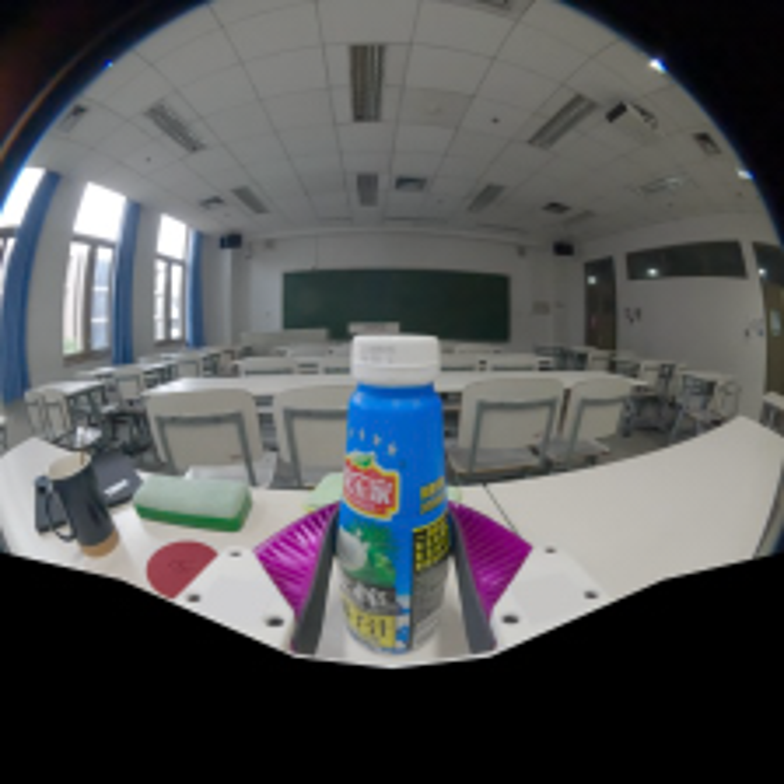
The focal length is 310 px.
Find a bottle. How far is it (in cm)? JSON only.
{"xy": [393, 523], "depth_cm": 11.1}
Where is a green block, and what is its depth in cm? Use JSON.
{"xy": [218, 505], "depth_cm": 28.8}
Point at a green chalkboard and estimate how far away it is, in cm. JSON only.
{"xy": [449, 306], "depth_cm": 573.5}
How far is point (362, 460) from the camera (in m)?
0.112
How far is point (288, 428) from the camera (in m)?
0.955
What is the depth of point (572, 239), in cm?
504.5
